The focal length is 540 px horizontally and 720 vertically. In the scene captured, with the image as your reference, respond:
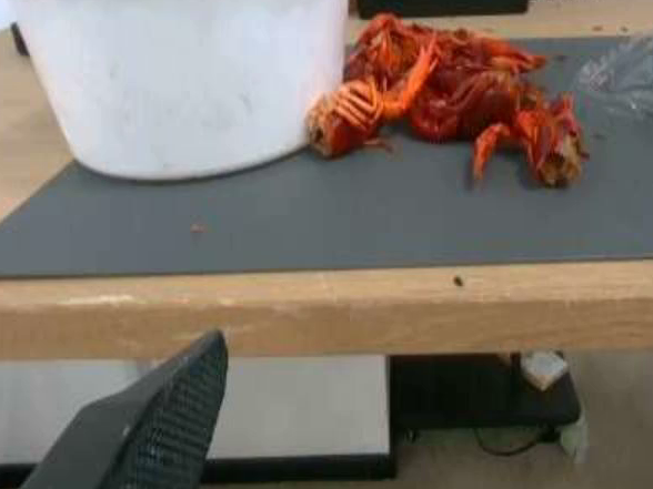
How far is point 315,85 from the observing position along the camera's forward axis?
0.344 meters

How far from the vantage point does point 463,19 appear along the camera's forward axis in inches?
27.17

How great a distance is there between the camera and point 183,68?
30.4 centimetres

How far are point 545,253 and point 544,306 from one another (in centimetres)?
3.0

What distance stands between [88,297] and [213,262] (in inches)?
2.10

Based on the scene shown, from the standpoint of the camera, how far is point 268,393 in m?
1.124

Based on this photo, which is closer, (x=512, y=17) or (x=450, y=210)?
(x=450, y=210)

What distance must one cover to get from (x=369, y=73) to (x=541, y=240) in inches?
7.95

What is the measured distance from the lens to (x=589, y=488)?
1.063 metres

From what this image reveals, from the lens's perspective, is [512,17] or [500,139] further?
[512,17]

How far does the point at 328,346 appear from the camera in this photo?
0.235 m

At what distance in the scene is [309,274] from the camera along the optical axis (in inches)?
9.74

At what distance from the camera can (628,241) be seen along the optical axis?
239 mm

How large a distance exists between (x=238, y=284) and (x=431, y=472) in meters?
1.011

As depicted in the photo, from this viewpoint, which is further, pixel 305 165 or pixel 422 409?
pixel 422 409

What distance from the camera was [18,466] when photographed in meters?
1.268

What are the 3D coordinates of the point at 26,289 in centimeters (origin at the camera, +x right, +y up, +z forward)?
(-13.4, -1.6, 26.3)

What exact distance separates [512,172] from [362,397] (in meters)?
0.839

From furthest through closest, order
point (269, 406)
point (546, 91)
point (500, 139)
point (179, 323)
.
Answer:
point (269, 406)
point (546, 91)
point (500, 139)
point (179, 323)

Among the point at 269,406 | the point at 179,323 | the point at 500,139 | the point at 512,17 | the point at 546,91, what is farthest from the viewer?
the point at 269,406

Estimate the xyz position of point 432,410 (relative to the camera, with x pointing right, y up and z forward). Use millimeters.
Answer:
(243, -285, 1199)

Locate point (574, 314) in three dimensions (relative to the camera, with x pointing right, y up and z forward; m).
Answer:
(0.104, -0.022, 0.213)
